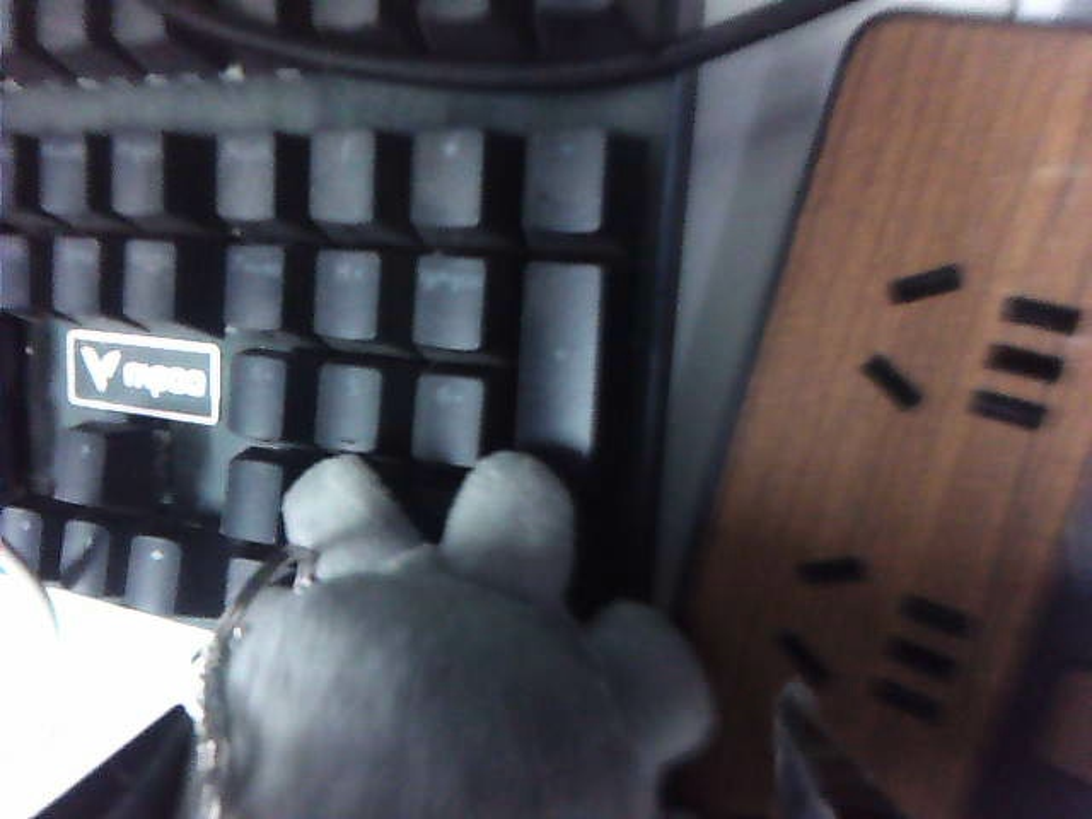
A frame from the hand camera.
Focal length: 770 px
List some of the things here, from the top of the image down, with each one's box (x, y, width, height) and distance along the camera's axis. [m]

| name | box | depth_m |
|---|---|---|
| black cable | [143, 0, 717, 90] | 0.114 |
| black keyboard | [0, 0, 693, 616] | 0.146 |
| brown wooden power strip | [682, 15, 410, 804] | 0.106 |
| gray plush toy | [220, 452, 493, 367] | 0.086 |

